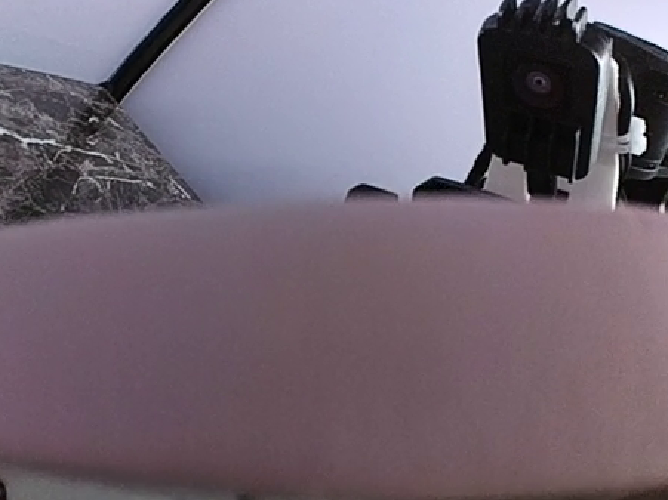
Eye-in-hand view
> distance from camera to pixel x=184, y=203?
approx. 65.3 centimetres
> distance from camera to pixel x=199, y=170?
approx. 78.9 centimetres
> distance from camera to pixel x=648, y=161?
approx. 20.3 centimetres
